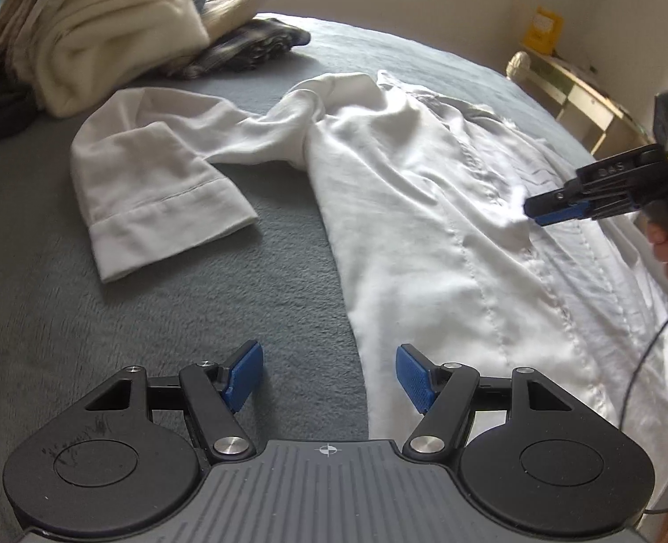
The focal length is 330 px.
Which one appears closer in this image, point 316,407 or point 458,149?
point 316,407

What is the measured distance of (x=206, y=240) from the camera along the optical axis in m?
0.19

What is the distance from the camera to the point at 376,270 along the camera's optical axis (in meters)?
0.21

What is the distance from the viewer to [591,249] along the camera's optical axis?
319 mm

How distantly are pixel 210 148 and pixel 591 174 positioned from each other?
301 mm

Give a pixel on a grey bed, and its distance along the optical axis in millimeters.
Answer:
(160, 290), 165 millimeters

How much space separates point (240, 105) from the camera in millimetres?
304

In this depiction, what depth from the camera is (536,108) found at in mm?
769

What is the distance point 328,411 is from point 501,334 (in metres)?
0.13

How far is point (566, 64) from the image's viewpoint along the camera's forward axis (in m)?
1.15

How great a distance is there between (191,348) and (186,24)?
1.267 feet

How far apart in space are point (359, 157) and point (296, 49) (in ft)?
1.24

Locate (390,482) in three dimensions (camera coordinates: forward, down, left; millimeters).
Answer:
(50, 37, -10)

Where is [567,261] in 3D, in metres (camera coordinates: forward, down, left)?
(0.285, -0.010, -0.243)

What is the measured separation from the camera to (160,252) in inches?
6.85

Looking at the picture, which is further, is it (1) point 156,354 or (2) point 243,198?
(2) point 243,198

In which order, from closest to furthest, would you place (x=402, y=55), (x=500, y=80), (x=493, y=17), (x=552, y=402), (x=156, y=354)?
(x=552, y=402), (x=156, y=354), (x=402, y=55), (x=500, y=80), (x=493, y=17)

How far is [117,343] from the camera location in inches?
5.54
